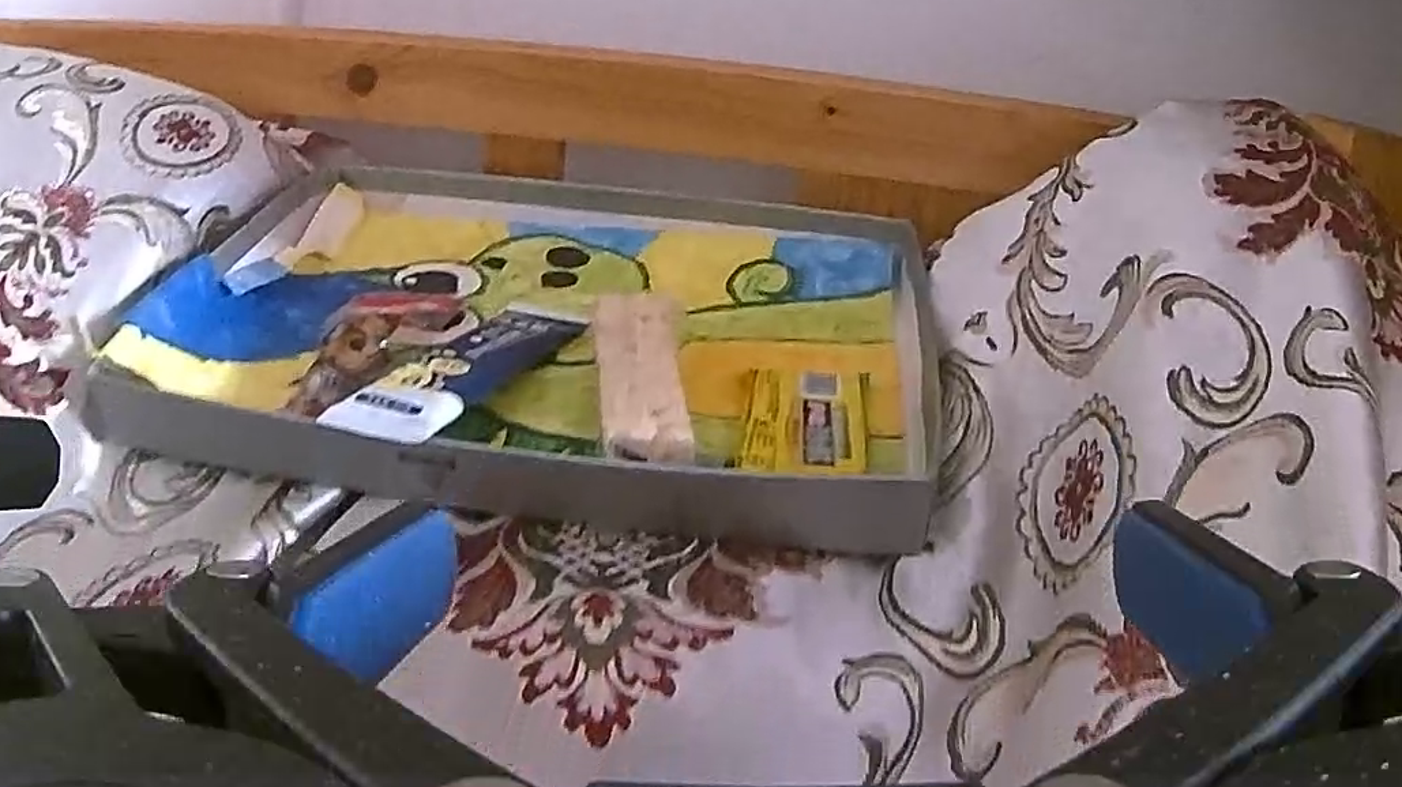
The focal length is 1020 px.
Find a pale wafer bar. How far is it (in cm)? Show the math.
Pixel: (645, 381)
Edge pixels: (598, 382), (680, 376)
Apparent size = √((680 - 598)² + (382 - 376)²) = 82 px
True size ≈ 3.3 cm
Distance = focal length · true size / apparent size = 1020 · 3.3 / 82 = 41.0 cm
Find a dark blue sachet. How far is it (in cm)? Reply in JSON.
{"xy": [454, 381], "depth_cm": 38.6}
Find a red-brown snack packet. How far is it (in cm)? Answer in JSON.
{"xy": [359, 341], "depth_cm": 42.8}
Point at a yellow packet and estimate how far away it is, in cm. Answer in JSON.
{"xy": [808, 415], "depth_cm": 41.9}
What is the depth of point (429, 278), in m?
0.53
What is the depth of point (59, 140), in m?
0.45
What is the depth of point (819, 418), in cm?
41.9
